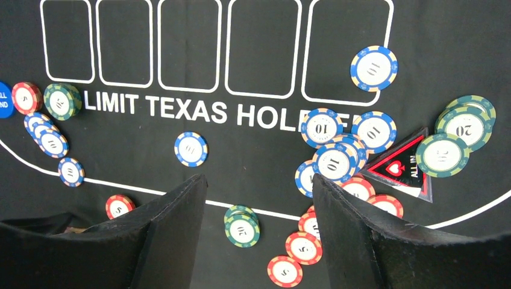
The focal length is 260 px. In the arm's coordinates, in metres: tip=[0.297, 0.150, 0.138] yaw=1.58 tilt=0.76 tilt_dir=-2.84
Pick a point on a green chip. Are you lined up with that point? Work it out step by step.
Green chip: at (442, 153)
Going straight down, the gripper lands at: (290, 162)
Error right in the image ≈ 0.132 m
Error up in the image ≈ 0.015 m
Image right, in the arm's axes = (cos(yaw), sin(yaw)) = (cos(1.58), sin(1.58)) = (-0.009, 1.000)
Image up, in the arm's axes = (-sin(yaw), cos(yaw)) = (-1.000, -0.009)
Move = error right * image right + error up * image up = 0.132 * (-0.009, 1.000) + 0.015 * (-1.000, -0.009) = (-0.016, 0.132) m
Goal = tip + move = (0.297, 0.150) + (-0.016, 0.132) = (0.281, 0.282) m
Length of the move = sqrt((-0.016)^2 + 0.132^2) = 0.133 m
Lined up (within 0.02 m)? 0.133 >= 0.02, so no
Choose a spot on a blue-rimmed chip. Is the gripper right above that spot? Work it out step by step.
Blue-rimmed chip: at (190, 146)
Going straight down, the gripper lands at: (290, 162)
Error right in the image ≈ -0.110 m
Error up in the image ≈ 0.015 m
Image right, in the arm's axes = (cos(yaw), sin(yaw)) = (cos(1.58), sin(1.58)) = (-0.009, 1.000)
Image up, in the arm's axes = (-sin(yaw), cos(yaw)) = (-1.000, -0.009)
Move = error right * image right + error up * image up = -0.110 * (-0.009, 1.000) + 0.015 * (-1.000, -0.009) = (-0.014, -0.110) m
Goal = tip + move = (0.297, 0.150) + (-0.014, -0.110) = (0.283, 0.040) m
Length of the move = sqrt((-0.014)^2 + (-0.110)^2) = 0.111 m
Lined up (within 0.02 m)? 0.111 >= 0.02, so no
